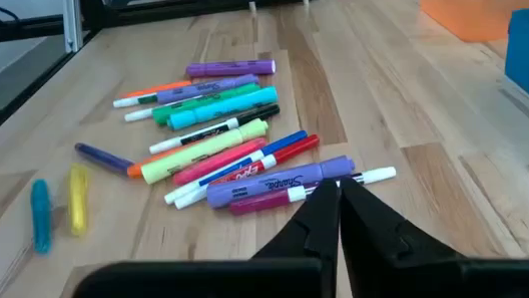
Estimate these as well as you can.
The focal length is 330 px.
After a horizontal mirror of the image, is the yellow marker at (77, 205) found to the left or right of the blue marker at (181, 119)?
right
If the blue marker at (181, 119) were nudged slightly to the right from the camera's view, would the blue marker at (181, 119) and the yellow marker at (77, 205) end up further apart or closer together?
further apart
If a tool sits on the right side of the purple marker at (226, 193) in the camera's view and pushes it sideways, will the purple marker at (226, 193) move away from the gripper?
yes
